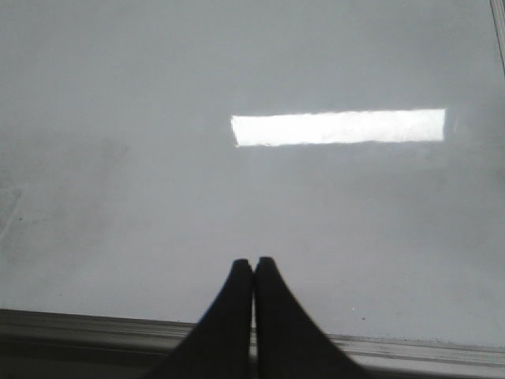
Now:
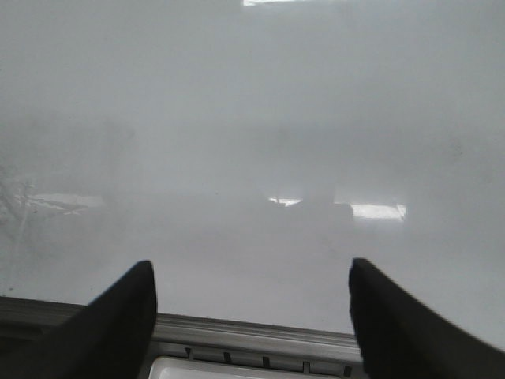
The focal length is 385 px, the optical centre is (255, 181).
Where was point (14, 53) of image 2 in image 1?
[34, 88]
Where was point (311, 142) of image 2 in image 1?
[285, 152]
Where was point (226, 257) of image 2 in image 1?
[203, 256]
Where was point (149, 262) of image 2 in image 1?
on the gripper
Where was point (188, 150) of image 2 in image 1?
[175, 161]
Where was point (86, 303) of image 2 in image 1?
[52, 310]
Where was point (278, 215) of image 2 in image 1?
[255, 215]
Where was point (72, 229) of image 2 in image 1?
[53, 234]
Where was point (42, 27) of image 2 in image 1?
[63, 70]
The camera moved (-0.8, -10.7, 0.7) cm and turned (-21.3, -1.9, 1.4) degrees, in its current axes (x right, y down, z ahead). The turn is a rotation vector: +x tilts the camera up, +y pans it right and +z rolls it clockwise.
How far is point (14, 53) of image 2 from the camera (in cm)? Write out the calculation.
In image 1: (34, 88)
Lens distortion: small
Corrected for the turn = (34, 88) rotated by (21.3, 1.9, -1.4) degrees = (9, -76)
Shift in y = -76 − 53 = -129 px
Pixels from centre = -76 − 181 = -257 px
Depth = (focal length × move down − pixels from centre × move ahead) ÷ shift = (385 × (-10.7) − (-257) × 0.7) ÷ (-129) = (-4119.5 − (-179.9)) ÷ (-129) = -3939.6 ÷ (-129) = 30.5 cm
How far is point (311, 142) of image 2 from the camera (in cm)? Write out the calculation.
In image 1: (285, 152)
Lens distortion: small
Corrected for the turn = (285, 152) rotated by (21.3, 1.9, -1.4) degrees = (299, -5)
Shift in y = -5 − 142 = -147 px
Pixels from centre = -5 − 181 = -186 px
Depth = (focal length × move down − pixels from centre × move ahead) ÷ shift = (385 × (-10.7) − (-186) × 0.7) ÷ (-147) = (-4119.5 − (-130.2)) ÷ (-147) = -3989.3 ÷ (-147) = 27.1 cm
